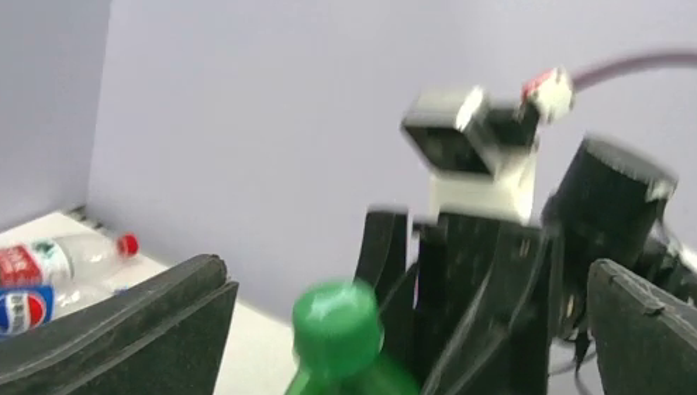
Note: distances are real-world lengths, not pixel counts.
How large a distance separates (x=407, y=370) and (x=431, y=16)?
22.06 inches

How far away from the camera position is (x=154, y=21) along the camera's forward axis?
0.91 metres

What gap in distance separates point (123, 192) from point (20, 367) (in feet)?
3.26

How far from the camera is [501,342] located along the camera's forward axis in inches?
9.49

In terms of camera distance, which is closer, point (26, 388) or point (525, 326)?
point (26, 388)

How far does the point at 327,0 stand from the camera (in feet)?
2.64

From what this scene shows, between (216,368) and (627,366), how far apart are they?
0.299ft

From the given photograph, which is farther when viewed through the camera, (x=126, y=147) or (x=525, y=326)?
(x=126, y=147)

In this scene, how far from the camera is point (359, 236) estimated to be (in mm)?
883

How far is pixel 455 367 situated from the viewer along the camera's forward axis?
239 millimetres

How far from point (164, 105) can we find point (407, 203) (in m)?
0.40

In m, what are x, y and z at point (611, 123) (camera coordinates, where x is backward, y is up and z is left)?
(-0.738, 0.094, -0.335)

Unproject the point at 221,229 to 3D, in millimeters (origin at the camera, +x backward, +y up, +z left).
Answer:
(-971, -49, 191)

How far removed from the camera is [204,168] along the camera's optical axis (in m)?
0.95

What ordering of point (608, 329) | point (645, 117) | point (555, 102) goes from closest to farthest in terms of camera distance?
point (608, 329), point (555, 102), point (645, 117)

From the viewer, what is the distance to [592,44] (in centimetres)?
71.5

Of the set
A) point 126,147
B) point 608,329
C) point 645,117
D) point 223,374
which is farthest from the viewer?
point 126,147

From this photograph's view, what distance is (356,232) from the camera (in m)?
0.88

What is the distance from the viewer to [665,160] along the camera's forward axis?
2.387 ft

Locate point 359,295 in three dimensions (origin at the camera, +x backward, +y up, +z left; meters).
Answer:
(-0.218, -0.035, -0.005)

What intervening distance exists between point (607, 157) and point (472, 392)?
15.2cm

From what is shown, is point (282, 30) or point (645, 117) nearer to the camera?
point (645, 117)

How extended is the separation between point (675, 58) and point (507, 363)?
598 millimetres
